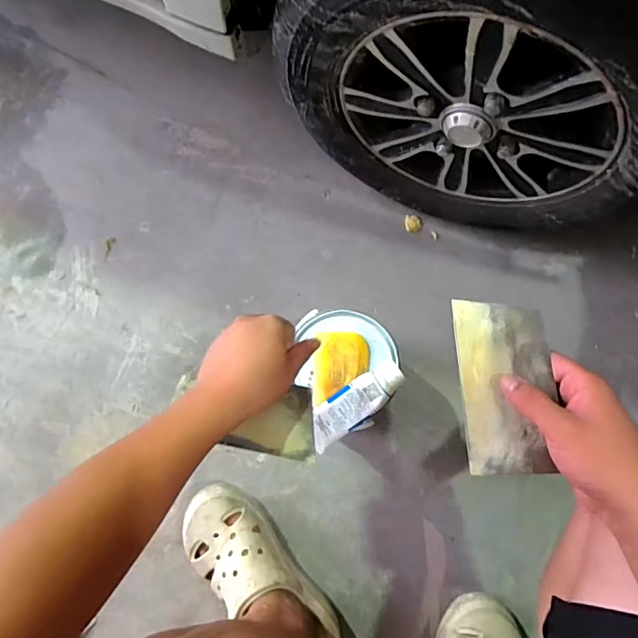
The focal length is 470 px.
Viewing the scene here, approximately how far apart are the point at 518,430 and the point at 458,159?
0.388 meters

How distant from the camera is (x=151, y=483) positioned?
12.78 inches

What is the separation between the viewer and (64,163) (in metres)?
0.798

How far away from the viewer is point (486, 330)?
413 mm

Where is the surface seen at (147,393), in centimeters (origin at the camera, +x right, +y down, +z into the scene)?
(-27.4, 11.8, 74.8)

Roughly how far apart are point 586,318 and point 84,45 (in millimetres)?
984

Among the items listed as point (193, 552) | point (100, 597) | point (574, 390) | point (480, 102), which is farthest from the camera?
point (193, 552)

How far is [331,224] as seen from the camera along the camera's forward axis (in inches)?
31.10

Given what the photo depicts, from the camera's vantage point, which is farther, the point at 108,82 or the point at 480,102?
the point at 108,82

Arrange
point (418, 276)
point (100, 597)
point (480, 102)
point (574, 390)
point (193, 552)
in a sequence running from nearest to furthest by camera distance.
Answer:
point (100, 597)
point (574, 390)
point (480, 102)
point (193, 552)
point (418, 276)

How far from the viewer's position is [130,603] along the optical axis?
66.4cm

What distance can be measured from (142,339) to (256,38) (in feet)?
1.567

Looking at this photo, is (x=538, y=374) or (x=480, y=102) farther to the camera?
(x=480, y=102)

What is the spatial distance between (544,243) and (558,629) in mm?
549

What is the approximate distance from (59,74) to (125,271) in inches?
15.14

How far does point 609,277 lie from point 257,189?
60.2cm

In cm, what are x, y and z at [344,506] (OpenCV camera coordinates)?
(3.9, 28.5, 71.5)

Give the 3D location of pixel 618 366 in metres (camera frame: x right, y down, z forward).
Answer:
(0.474, 0.074, 0.742)

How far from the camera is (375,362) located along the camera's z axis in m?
0.601

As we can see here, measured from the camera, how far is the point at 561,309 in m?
0.770

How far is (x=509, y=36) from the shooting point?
1.369 ft

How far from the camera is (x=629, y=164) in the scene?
49.6cm

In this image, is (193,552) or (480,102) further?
(193,552)
